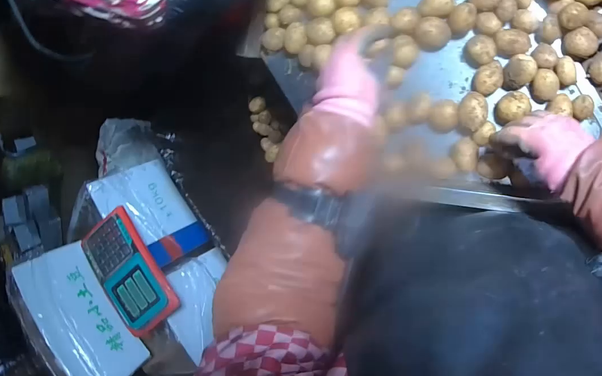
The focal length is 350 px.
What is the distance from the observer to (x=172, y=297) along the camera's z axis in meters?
0.691

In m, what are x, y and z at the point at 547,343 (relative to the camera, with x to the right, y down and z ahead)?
(0.134, 0.097, 0.151)

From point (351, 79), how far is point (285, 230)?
17.5 cm

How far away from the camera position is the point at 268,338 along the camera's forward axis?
273 mm

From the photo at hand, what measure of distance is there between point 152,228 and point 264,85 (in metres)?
0.503

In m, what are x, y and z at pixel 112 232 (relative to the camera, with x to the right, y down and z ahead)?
(-0.435, 0.105, 0.702)

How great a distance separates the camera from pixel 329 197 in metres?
0.370

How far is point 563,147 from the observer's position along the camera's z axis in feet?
0.932

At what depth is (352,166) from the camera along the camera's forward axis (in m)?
0.360

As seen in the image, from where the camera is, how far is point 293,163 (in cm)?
36.9

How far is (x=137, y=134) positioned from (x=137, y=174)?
373 mm

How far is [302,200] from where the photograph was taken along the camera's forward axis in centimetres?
36.3

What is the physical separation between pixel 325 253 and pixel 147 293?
0.509 meters

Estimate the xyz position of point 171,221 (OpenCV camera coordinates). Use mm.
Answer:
(-383, 100, 968)

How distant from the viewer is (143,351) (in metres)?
0.887

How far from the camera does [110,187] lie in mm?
851
